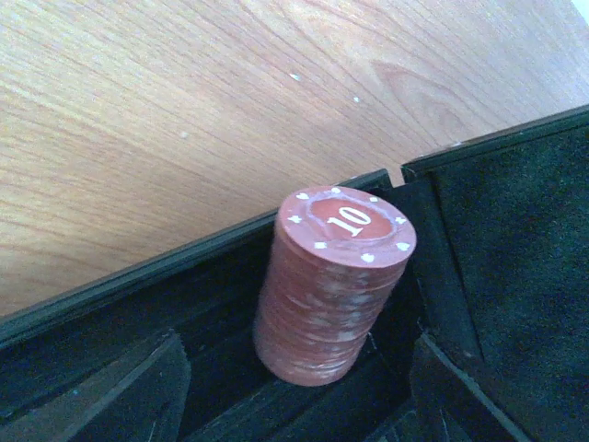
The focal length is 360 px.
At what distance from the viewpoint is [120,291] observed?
0.303 feet

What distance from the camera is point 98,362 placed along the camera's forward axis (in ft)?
0.357

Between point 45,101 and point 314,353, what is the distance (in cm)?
11.5

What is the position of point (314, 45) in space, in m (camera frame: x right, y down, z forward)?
(0.009, -0.083, 0.169)

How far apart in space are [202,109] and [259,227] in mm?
58

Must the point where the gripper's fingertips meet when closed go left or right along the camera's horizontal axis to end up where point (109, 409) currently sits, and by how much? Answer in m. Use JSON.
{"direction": "left", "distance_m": 0.032}

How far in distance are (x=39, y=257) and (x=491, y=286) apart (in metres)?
0.163

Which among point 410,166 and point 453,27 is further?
point 453,27

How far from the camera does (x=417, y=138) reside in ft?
0.661

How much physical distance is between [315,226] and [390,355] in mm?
98

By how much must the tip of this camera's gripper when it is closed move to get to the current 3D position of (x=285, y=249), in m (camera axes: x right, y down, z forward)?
(-0.003, -0.026, -0.001)

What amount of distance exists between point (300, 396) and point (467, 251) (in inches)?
3.52

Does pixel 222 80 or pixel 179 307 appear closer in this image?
pixel 179 307

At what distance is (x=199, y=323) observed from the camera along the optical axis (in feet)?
0.414

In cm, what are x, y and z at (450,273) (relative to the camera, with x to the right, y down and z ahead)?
(6.3, 2.1, 14.5)

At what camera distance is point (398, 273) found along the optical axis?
9.6 cm

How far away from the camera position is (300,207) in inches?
4.05

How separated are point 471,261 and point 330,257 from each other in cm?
8.6

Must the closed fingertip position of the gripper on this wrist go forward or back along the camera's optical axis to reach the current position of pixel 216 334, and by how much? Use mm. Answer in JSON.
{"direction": "forward", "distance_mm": 34}

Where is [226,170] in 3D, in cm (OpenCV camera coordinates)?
(-2.7, -2.0, 14.3)

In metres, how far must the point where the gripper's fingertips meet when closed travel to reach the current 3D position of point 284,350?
0.016

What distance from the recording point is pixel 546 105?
0.281 m

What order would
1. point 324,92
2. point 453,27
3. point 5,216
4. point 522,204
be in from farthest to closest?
1. point 453,27
2. point 324,92
3. point 522,204
4. point 5,216

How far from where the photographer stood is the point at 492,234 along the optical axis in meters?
0.139

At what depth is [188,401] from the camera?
12.2cm

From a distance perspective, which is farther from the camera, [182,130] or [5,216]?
[182,130]

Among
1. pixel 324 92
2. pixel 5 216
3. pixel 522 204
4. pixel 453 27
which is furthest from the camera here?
pixel 453 27
